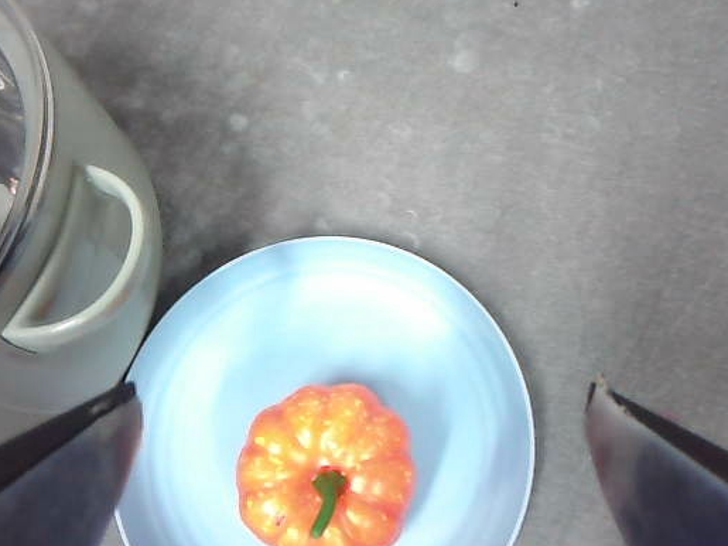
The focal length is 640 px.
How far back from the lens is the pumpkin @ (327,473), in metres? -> Depth: 0.264 metres.
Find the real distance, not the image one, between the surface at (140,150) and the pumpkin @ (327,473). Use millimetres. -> Approximately 235 millimetres.
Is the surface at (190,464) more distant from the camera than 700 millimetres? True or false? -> False.
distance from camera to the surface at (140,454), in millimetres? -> Maybe 316 millimetres.
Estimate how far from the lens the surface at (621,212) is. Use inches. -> About 14.2 inches from the camera.
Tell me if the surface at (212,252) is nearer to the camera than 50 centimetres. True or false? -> True.
